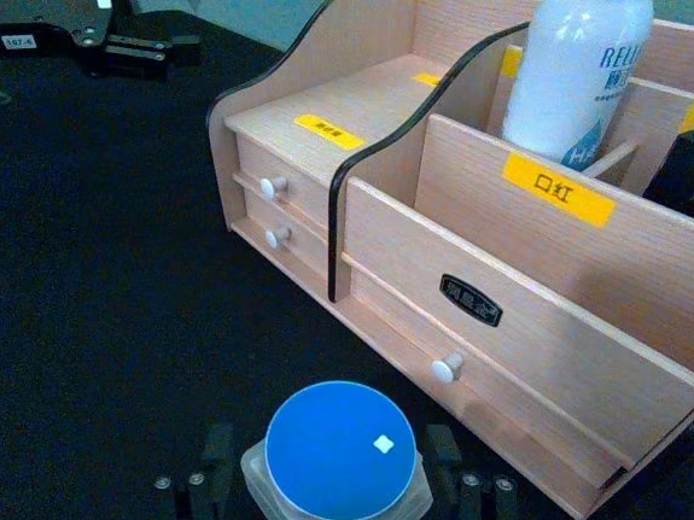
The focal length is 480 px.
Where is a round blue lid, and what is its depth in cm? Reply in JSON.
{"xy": [340, 451], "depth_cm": 16.8}
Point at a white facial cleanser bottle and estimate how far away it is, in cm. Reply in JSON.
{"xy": [584, 48], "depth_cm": 18.2}
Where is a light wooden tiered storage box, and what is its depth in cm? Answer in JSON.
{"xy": [619, 379], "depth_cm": 16.0}
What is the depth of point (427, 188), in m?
0.266
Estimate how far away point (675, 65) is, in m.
0.244
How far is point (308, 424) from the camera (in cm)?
17.6
